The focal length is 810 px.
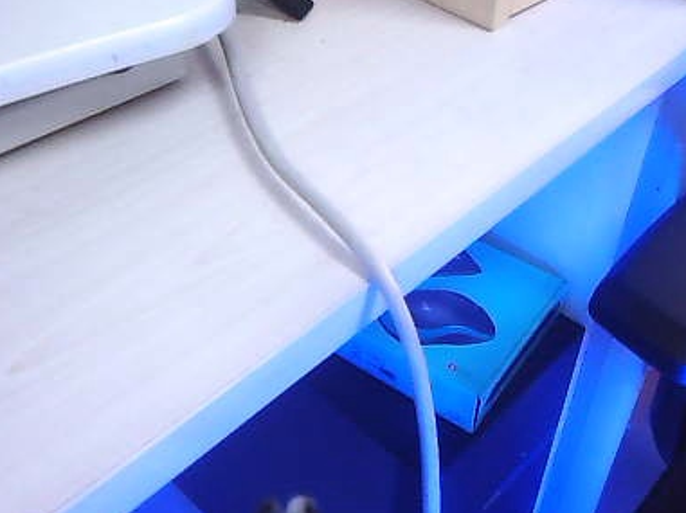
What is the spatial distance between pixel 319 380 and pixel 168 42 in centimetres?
38.8

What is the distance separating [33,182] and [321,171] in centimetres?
12.0

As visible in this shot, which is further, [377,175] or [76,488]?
[377,175]

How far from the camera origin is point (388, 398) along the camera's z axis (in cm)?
66.7

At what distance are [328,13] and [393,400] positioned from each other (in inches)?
12.79

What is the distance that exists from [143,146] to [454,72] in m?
0.172

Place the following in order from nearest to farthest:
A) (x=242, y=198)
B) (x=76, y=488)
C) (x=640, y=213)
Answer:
1. (x=76, y=488)
2. (x=242, y=198)
3. (x=640, y=213)

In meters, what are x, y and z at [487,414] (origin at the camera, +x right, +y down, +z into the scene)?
(0.115, 0.125, 0.657)

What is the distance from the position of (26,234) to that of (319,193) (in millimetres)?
116

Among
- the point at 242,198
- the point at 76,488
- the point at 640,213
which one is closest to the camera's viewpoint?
the point at 76,488

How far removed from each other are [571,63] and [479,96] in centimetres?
7.0

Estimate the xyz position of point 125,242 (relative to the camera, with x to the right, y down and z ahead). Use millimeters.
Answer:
(-84, -6, 320)

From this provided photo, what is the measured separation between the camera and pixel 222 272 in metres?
0.312

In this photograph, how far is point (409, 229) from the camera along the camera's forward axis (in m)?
0.339

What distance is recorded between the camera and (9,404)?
0.265 m

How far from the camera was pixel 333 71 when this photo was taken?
42.8 cm

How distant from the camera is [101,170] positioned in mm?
350

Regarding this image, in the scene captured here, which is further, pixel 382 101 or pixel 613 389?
pixel 613 389

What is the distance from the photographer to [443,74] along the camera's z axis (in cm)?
43.2

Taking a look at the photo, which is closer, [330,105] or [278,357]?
[278,357]

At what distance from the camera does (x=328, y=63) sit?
43.3 centimetres

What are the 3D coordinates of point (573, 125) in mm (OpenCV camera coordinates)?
(116, -66, 403)

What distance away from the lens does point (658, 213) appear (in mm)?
619
